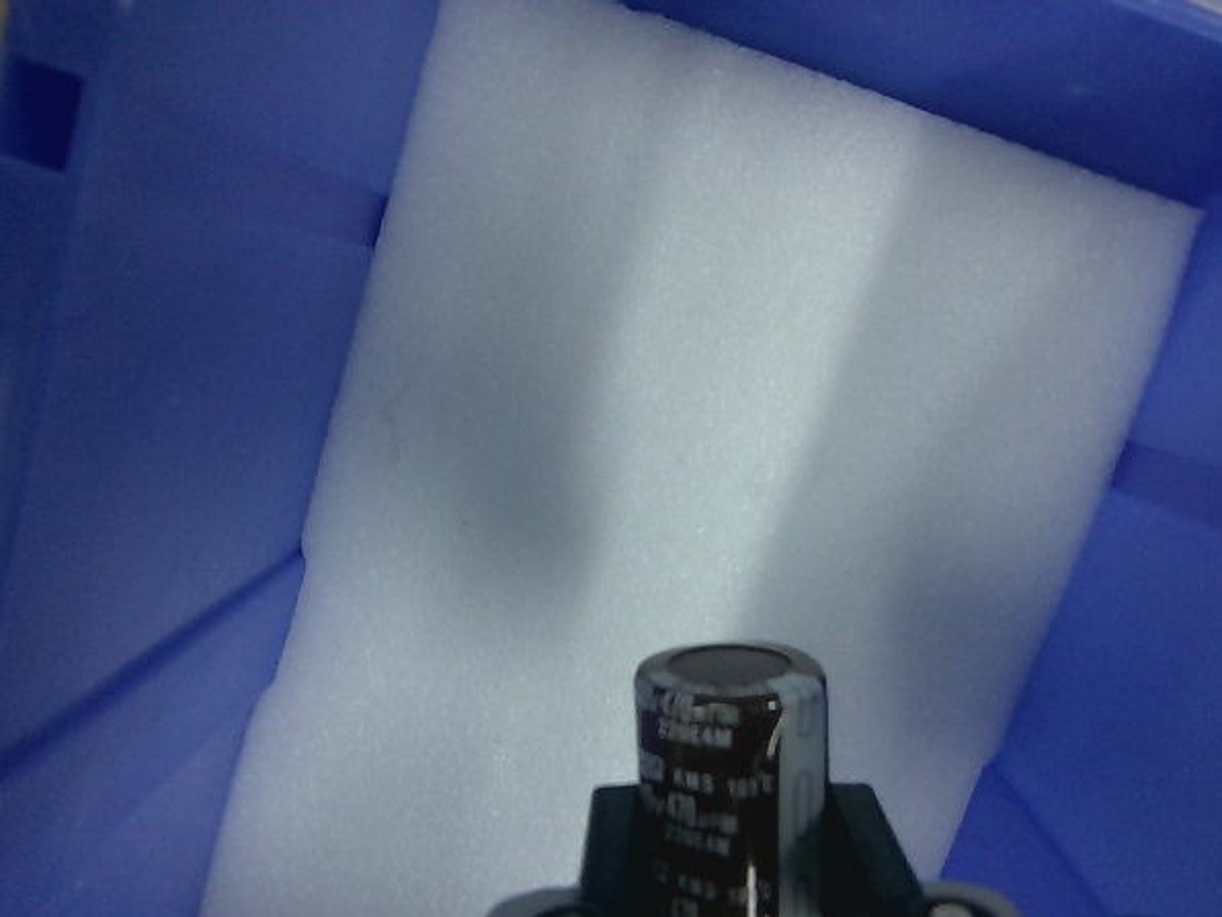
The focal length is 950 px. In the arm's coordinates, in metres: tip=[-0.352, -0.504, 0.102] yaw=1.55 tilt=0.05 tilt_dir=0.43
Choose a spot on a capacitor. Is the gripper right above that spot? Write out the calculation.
Capacitor: pixel (730, 747)
Spot straight below the gripper: (732, 842)
Gap right in the picture ≈ -0.003 m
Gap up in the picture ≈ 0.028 m
Picture right, in the arm's axes = (cos(yaw), sin(yaw)) = (cos(1.55), sin(1.55)) = (0.021, 1.000)
Picture up, in the arm's axes = (-sin(yaw), cos(yaw)) = (-1.000, 0.021)
Move = gap right × picture right + gap up × picture up = -0.003 × (0.021, 1.000) + 0.028 × (-1.000, 0.021) = (-0.028, -0.002) m
Goal = tip + move = (-0.352, -0.504) + (-0.028, -0.002) = (-0.380, -0.506) m
Distance to move = √((-0.028)² + (-0.002)²) = 0.028 m
Lined up (within 0.02 m)? 0.028 ≥ 0.02, so no
